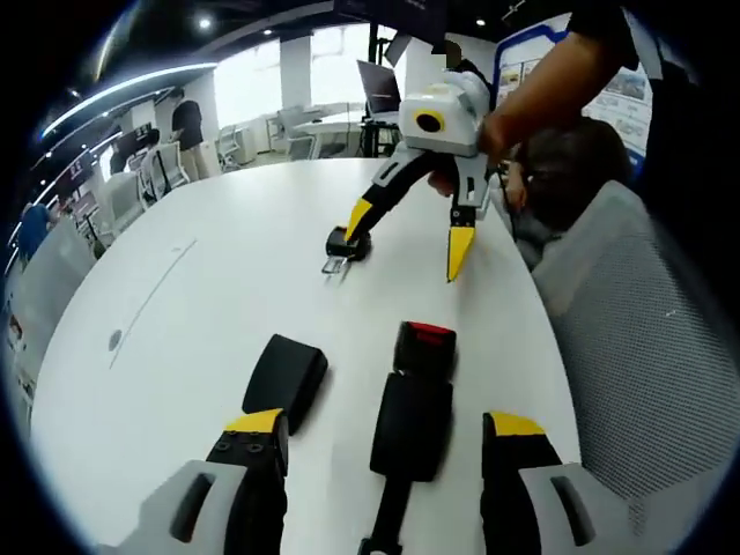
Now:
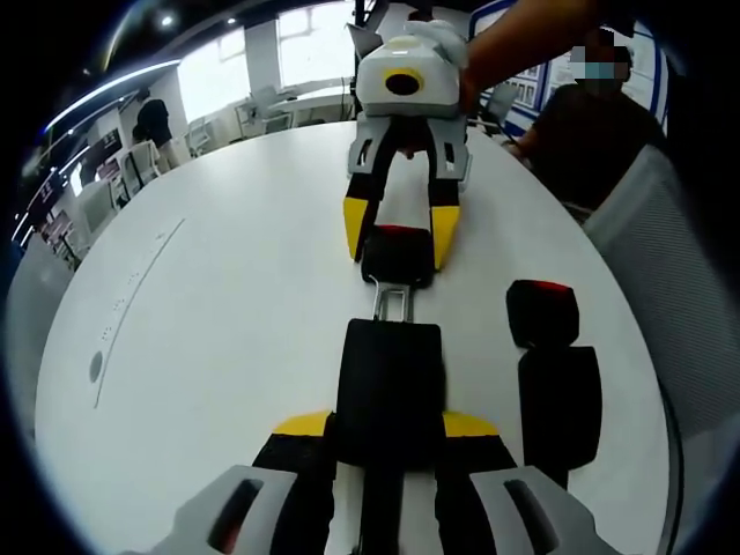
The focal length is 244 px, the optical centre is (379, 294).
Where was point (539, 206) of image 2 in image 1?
[488, 250]
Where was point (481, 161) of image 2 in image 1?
hidden
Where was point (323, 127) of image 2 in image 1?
[326, 163]
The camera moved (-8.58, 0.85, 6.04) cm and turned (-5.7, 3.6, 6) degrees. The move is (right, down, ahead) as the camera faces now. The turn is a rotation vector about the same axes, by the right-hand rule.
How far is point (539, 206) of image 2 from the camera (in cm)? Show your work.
Same point in image 1: (488, 250)
Lens distortion: too large to triangulate
Depth by eye ≈ 25.8 cm
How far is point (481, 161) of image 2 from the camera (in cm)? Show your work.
Same point in image 1: hidden, so can't triangulate
Depth by eye ≈ 34.0 cm
